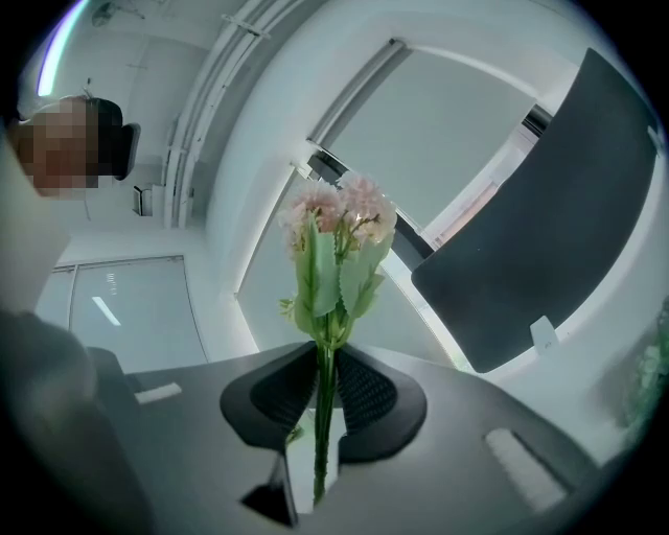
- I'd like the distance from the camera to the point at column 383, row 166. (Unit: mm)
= 493
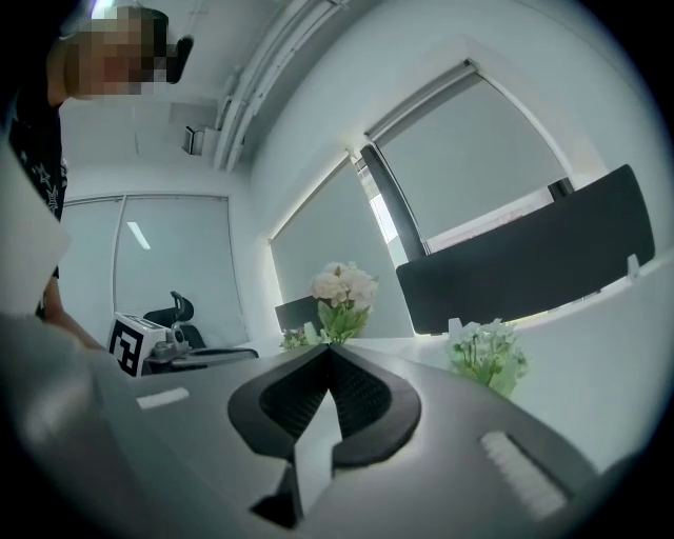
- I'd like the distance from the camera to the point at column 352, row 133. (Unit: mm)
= 725
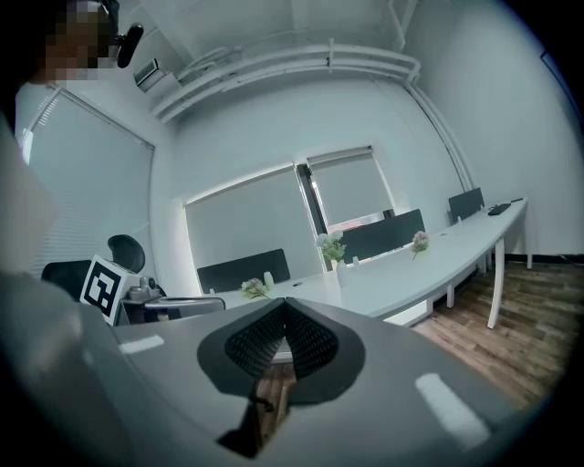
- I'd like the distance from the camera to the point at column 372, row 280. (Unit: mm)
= 579
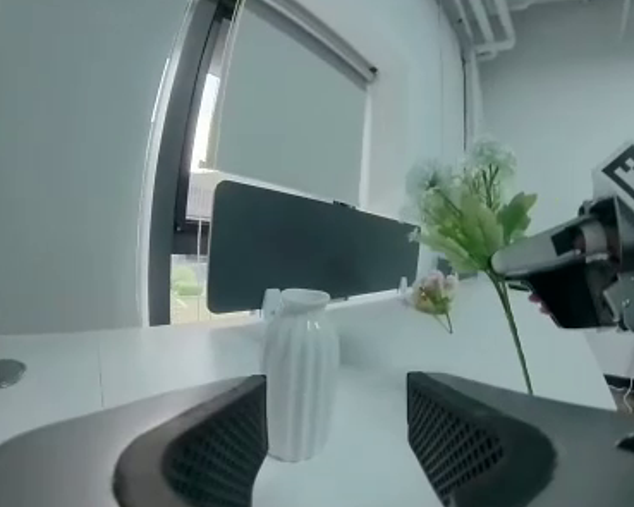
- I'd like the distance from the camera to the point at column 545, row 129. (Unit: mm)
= 1549
